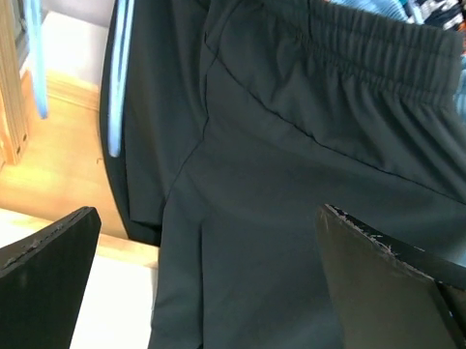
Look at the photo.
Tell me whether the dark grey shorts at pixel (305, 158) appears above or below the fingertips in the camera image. Above
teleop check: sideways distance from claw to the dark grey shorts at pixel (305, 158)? Right by 69 millimeters
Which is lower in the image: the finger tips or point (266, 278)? Point (266, 278)
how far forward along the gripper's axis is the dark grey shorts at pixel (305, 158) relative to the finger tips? 91 millimeters
